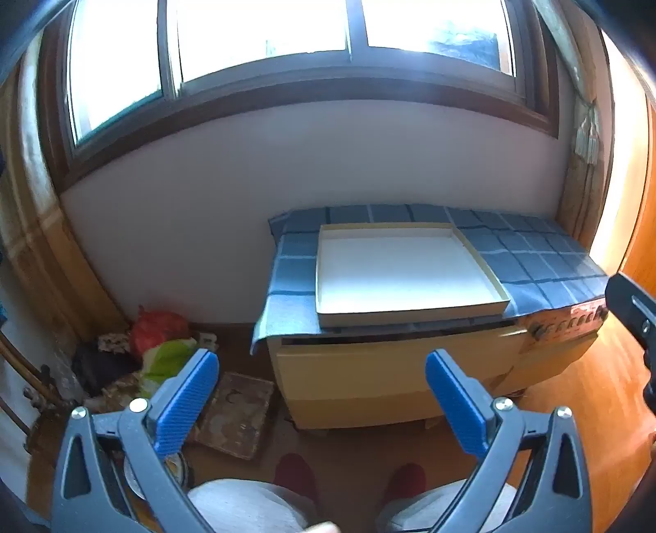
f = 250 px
From the spot at pixel [288, 436], how far is the spot at pixel [268, 474]? I need it in cm. Round it. Tell me briefly.

They're about 14 centimeters apart.

From the spot at pixel [484, 343], how far is the spot at pixel [488, 355]? I need it in cm. Round it. Tell me briefly.

They're about 4 centimeters apart.

From the spot at pixel [376, 453], how far is the spot at pixel [450, 379]? I need it in cm. Round it. Tell me briefly.

They're about 70 centimeters apart.

is the camera less than 66 centimeters away from the spot at pixel [413, 406]

Yes

Distance of the spot at pixel [450, 379] from the lens? I need it in cm. Round it. Tell me briefly.

Looks like 8 centimeters.

